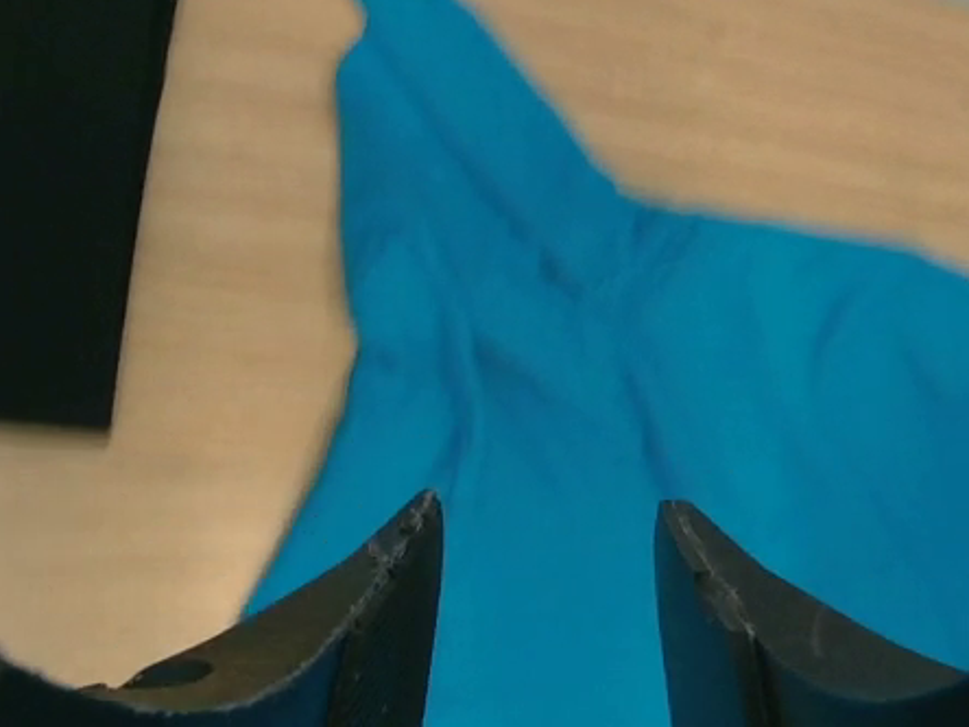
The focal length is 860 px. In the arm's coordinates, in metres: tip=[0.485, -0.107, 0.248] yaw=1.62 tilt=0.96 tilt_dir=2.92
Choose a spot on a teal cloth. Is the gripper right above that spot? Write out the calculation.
Teal cloth: at (583, 354)
Spot straight below the gripper: (367, 469)
Offset right in the image ≈ 0.098 m
Offset up in the image ≈ 0.051 m
Image right, in the arm's axes = (cos(yaw), sin(yaw)) = (cos(1.62), sin(1.62)) = (-0.049, 0.999)
Image up, in the arm's axes = (-sin(yaw), cos(yaw)) = (-0.999, -0.049)
Move = offset right · image right + offset up · image up = 0.098 · (-0.049, 0.999) + 0.051 · (-0.999, -0.049) = (-0.056, 0.095) m
New position = tip + move = (0.485, -0.107) + (-0.056, 0.095) = (0.429, -0.012) m
Distance to move = √((-0.056)² + 0.095²) = 0.110 m
Lined up (within 0.02 m)? 0.110 ≥ 0.02, so no
